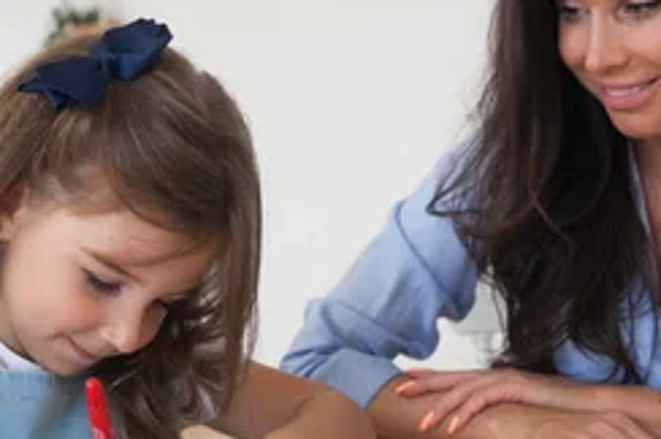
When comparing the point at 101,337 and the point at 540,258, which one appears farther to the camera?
the point at 540,258

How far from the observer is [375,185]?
4.14 meters

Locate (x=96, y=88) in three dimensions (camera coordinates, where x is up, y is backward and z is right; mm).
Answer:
(101, -1328, -180)

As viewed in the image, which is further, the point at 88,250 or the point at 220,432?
the point at 220,432

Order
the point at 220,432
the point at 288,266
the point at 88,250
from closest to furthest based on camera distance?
the point at 88,250 → the point at 220,432 → the point at 288,266

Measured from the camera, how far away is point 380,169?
13.6 feet

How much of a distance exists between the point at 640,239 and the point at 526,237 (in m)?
0.11

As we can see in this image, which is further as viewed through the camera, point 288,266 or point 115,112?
point 288,266

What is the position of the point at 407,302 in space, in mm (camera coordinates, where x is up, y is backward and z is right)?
(-87, -1833, 81)

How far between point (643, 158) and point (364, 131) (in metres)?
2.33

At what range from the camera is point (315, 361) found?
1.74 metres

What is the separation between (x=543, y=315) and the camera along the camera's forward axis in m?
1.75

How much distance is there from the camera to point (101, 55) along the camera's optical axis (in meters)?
1.35

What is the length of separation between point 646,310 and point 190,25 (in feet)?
9.39

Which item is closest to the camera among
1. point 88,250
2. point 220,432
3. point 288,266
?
point 88,250

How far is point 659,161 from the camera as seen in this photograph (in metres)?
1.83

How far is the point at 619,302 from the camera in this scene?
174 centimetres

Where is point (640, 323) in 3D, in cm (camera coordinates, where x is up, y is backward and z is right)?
(-10, -174, 31)

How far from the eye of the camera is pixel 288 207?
431 cm

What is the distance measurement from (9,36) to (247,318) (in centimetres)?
358

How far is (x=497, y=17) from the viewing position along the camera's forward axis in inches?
70.8

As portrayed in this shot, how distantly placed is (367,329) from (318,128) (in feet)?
8.06

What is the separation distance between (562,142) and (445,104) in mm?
2198
